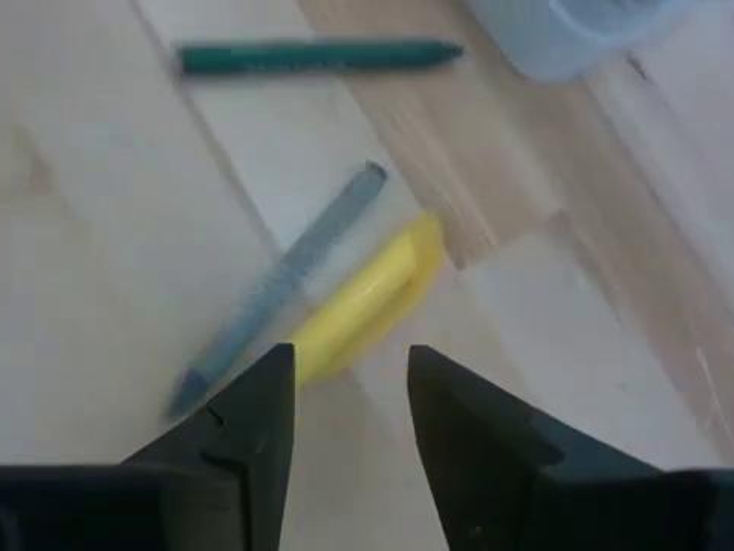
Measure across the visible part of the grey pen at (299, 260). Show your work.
Actual size ≈ 9.1 cm
Edge pixels: (168, 416), (380, 166)
Size in the image = √((380 − 168)² + (416 − 166)²) = 328 px
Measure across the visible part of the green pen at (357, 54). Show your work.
Actual size ≈ 8.8 cm
Edge pixels: (178, 60), (462, 52)
Size in the image = √((462 − 178)² + (60 − 52)²) = 284 px
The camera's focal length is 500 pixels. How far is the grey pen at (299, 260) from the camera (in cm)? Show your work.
Distance from the camera = focal length × actual size ÷ size in the image = 500 × 9.1 ÷ 328 = 13.9 cm
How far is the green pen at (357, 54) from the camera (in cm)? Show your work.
Distance from the camera = focal length × actual size ÷ size in the image = 500 × 8.8 ÷ 284 = 15.5 cm
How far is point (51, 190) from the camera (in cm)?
13.0
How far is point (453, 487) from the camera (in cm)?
8.1
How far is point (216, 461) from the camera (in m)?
0.06
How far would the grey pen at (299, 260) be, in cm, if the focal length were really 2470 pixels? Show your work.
Distance from the camera = focal length × actual size ÷ size in the image = 2470 × 9.1 ÷ 328 = 68.5 cm
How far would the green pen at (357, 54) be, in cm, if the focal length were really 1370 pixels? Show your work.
Distance from the camera = focal length × actual size ÷ size in the image = 1370 × 8.8 ÷ 284 = 42.5 cm
